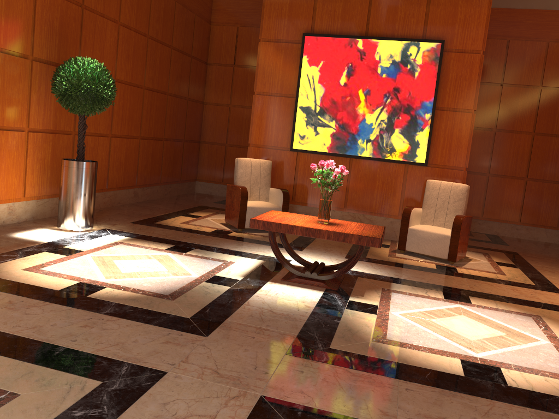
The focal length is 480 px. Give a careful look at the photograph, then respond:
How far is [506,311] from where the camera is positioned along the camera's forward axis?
4198 mm

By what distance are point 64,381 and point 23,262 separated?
2.13 metres

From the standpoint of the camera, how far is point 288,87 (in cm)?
728

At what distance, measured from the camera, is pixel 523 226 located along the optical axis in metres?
8.64

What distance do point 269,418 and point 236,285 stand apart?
1965 millimetres

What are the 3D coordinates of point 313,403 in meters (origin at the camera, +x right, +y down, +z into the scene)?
(0.16, 1.04, 2.34)

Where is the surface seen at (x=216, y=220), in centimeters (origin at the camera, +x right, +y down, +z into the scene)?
(-93, 45, 711)

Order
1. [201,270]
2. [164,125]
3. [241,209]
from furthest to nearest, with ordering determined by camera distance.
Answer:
[164,125] > [241,209] > [201,270]

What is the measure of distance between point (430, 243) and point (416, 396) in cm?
364

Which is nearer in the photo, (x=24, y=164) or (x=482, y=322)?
(x=482, y=322)

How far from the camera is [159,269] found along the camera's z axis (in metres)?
4.31

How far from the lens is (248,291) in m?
3.98

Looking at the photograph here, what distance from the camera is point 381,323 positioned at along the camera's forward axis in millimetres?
3553

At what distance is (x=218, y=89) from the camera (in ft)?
32.4

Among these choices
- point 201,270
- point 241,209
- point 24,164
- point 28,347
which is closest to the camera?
point 28,347

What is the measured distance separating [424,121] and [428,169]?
671 mm

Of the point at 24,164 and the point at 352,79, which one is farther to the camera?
the point at 352,79

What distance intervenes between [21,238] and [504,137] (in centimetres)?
770

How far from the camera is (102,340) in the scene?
2779 mm

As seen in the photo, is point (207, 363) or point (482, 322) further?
point (482, 322)

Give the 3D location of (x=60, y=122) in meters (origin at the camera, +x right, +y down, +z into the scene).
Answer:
(-2.70, -0.84, 5.98)

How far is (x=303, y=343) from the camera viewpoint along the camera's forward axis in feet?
9.97

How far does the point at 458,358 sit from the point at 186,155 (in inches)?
288
